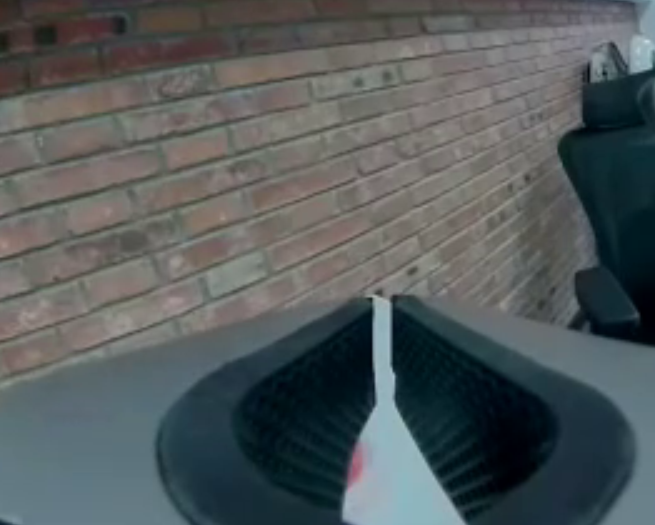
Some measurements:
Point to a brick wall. (96, 171)
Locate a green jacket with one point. I can't spot any green jacket.
